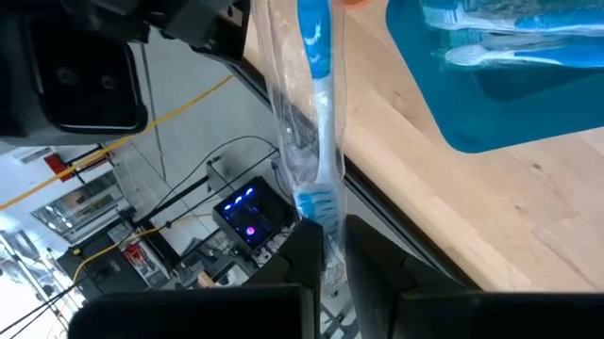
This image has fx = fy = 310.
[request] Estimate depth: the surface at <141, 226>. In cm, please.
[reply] Around 305.7 cm.
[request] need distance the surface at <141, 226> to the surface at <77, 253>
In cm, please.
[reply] ~55.5 cm
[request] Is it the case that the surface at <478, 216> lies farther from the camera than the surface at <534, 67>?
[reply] yep
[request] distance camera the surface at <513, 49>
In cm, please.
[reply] 18.1 cm.
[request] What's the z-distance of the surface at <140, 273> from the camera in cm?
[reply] It's roughly 288.0 cm from the lens.
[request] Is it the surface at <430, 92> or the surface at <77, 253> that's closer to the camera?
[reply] That's the surface at <430, 92>.
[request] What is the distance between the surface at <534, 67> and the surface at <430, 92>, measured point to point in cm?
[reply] I get 7.7 cm.
